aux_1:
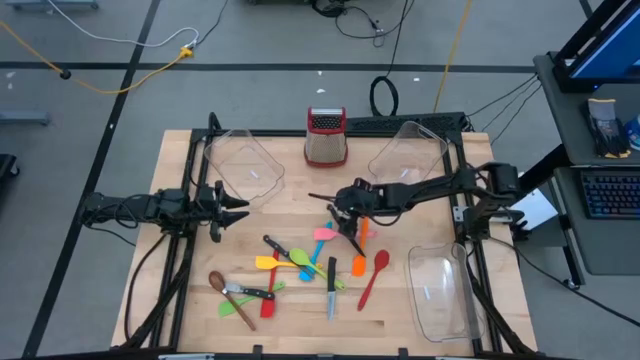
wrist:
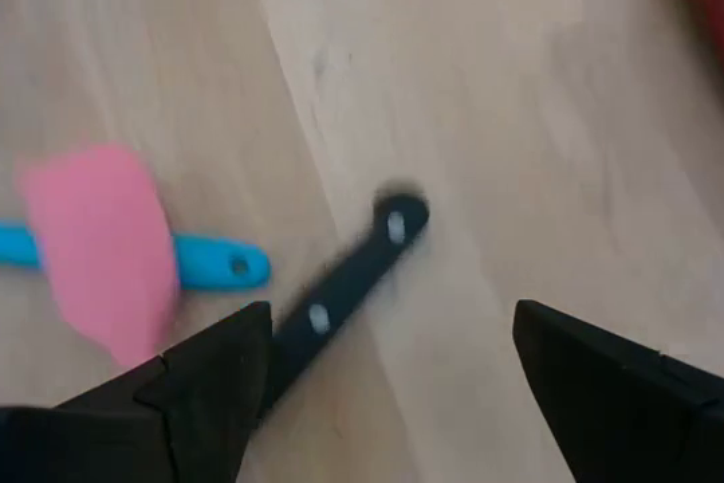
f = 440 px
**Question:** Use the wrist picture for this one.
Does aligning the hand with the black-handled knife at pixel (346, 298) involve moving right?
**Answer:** no

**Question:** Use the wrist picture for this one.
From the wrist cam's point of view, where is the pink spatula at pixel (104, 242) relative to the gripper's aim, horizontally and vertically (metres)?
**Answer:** 0.088m left / 0.009m up

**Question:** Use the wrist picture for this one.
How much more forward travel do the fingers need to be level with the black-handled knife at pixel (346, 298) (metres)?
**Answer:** 0.029m

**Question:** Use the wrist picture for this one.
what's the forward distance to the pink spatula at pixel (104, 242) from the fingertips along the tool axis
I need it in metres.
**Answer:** 0.030m

